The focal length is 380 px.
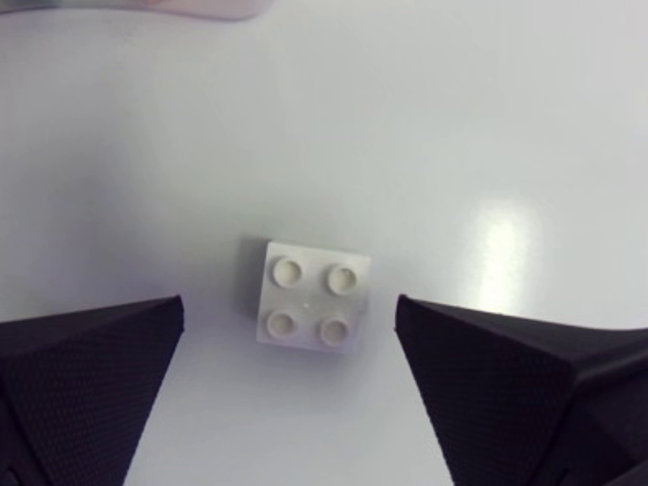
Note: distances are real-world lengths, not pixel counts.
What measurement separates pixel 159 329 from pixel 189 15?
119 millimetres

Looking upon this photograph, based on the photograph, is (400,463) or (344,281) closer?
(344,281)

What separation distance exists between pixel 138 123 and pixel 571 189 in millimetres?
179

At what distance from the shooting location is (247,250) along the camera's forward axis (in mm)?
130

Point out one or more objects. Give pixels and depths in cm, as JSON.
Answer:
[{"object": "desk", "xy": [574, 128], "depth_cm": 13.4}, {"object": "white brick", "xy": [309, 298], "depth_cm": 11.3}]

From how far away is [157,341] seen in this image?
0.285ft

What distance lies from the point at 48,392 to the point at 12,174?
137 mm

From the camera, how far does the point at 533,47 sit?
0.131 metres

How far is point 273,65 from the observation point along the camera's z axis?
0.417 ft

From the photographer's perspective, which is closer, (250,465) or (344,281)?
(344,281)

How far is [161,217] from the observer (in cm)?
12.8

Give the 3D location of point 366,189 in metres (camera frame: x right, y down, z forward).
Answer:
(0.015, -0.019, 0.131)

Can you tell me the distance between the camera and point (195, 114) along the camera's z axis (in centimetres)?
12.7

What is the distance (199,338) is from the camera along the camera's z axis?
0.431 feet

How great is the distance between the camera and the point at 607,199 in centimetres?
13.6

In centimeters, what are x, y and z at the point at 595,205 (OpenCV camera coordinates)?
(12.2, -1.3, 13.6)

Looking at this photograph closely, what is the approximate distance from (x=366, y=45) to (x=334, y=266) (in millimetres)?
84
